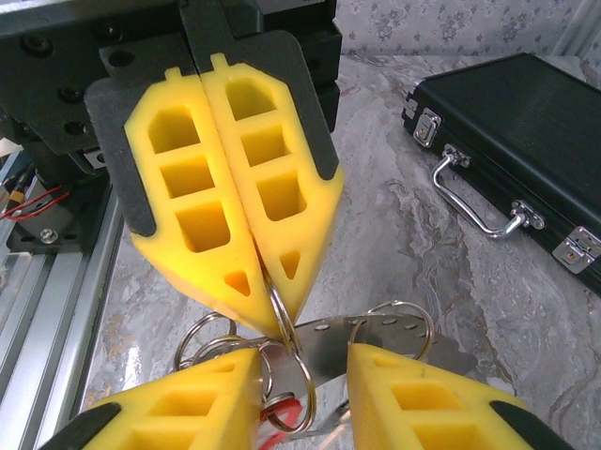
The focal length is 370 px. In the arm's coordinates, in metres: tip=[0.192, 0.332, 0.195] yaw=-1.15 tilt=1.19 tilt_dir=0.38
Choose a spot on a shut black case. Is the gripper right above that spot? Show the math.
Shut black case: pixel (512, 123)
Spot straight below the gripper: below the picture
Offset right in the picture ≈ 0.227 m
Offset up in the picture ≈ 0.290 m
Picture right, in the arm's axes = (cos(yaw), sin(yaw)) = (cos(-1.15), sin(-1.15)) = (0.408, -0.913)
Picture up, in the arm's axes = (-sin(yaw), cos(yaw)) = (0.913, 0.408)
Move = offset right × picture right + offset up × picture up = 0.227 × (0.408, -0.913) + 0.290 × (0.913, 0.408) = (0.357, -0.089) m
Target = tip + move = (0.192, 0.332) + (0.357, -0.089) = (0.549, 0.243) m
Distance to move = √(0.357² + (-0.089)²) = 0.368 m
Lined up (within 0.02 m)? 0.368 ≥ 0.02, so no
